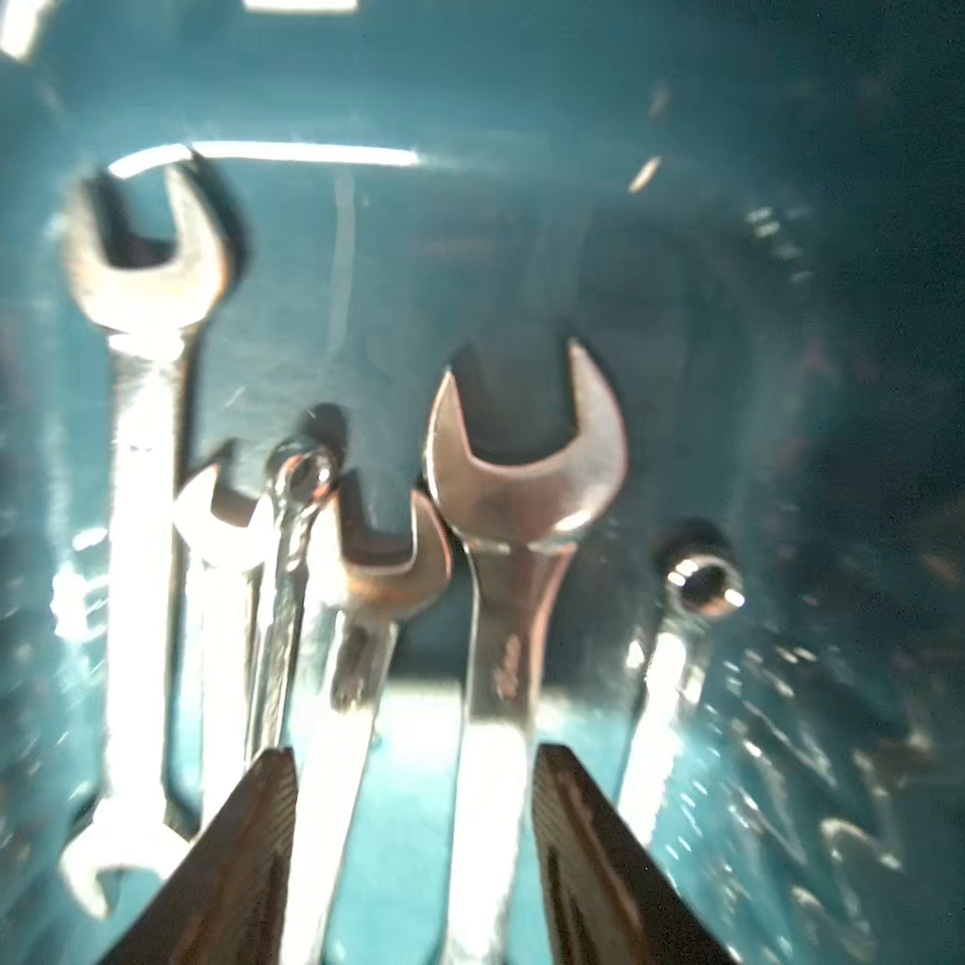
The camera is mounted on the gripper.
### Straight-line distance, gripper fingertips to the silver open-ended wrench at (521, 514)? (in millimeters) A rough figure will do.
49 millimeters.

